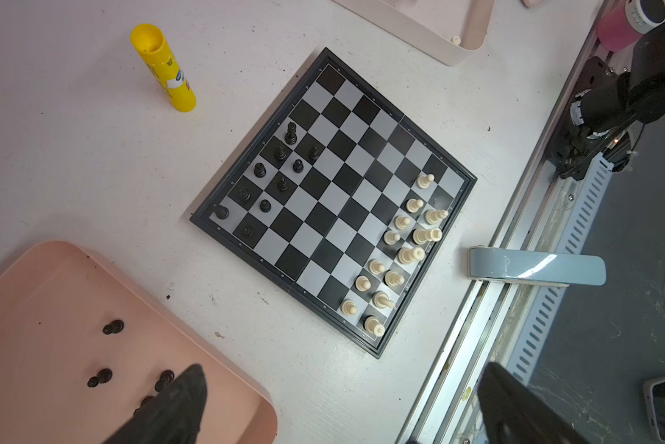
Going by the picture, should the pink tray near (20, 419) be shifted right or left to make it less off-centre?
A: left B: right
B
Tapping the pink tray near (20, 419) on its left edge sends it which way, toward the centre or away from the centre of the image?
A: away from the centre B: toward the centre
B
